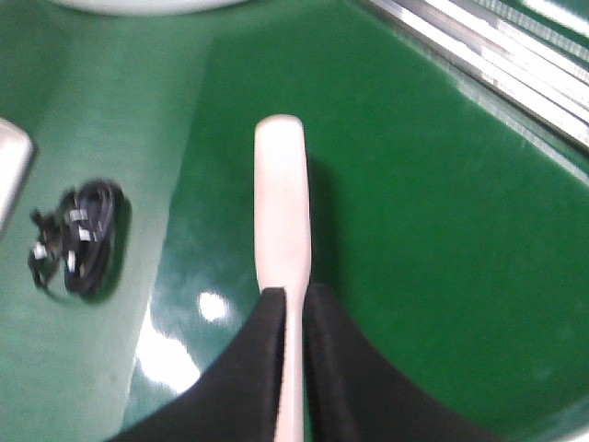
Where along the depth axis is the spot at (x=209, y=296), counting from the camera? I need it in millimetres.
343 millimetres
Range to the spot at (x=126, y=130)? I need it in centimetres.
43.1 centimetres
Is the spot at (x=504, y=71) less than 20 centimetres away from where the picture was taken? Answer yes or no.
No
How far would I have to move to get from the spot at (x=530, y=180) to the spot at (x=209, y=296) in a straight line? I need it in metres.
0.268 metres
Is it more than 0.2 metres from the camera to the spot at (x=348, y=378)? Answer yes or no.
No
